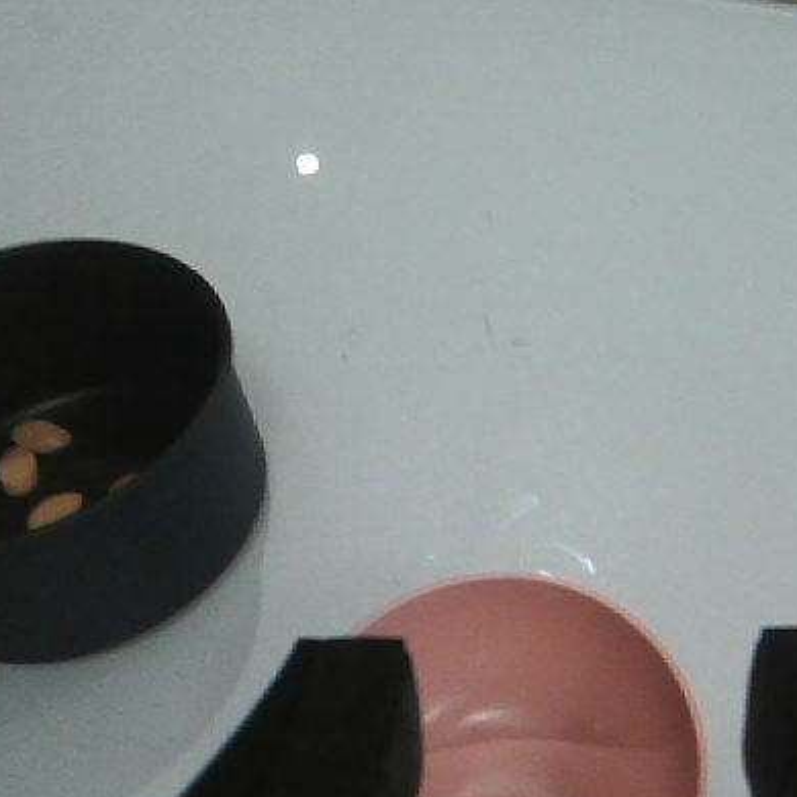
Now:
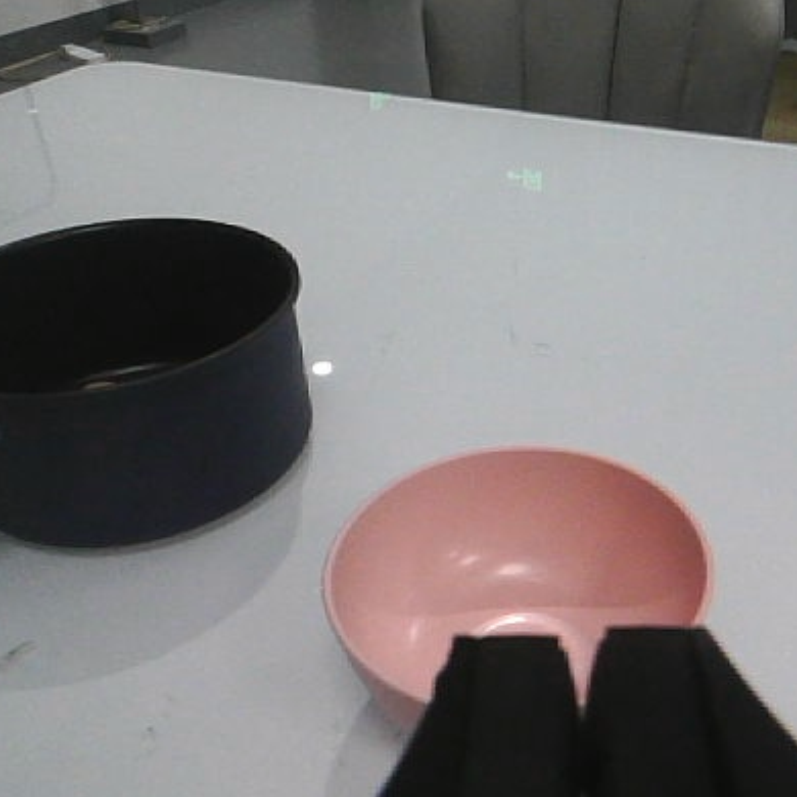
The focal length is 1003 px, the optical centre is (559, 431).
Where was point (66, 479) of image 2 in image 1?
out of view
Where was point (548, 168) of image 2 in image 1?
[525, 59]
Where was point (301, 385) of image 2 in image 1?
[250, 440]
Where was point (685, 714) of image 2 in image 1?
on the gripper
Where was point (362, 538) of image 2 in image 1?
hidden
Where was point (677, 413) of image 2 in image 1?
[670, 441]
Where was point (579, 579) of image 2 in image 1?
[560, 712]
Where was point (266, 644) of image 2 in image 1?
hidden
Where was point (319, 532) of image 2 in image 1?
[281, 627]
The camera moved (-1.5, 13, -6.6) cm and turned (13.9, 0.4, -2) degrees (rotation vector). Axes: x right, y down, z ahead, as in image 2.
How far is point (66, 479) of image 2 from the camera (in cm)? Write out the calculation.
Match in image 1: out of view, so can't triangulate
Depth by eye: about 41.2 cm
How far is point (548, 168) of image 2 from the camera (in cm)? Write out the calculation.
Match in image 1: (525, 59)
Lens distortion: small
With the camera's turn undone = (525, 59) rotated by (-13.9, -0.4, 2) degrees = (528, 317)
Parallax in y = 317 - 168 = 149 px
Pixels from centre = 317 - 431 = -114 px
Depth = (focal length * move down - pixels from centre * move ahead) / parallax = (1003 * 13 - (-114) * (-6.6)) / 149 = (13039 - 752.4) / 149 = 12286.6 / 149 = 82.5 cm
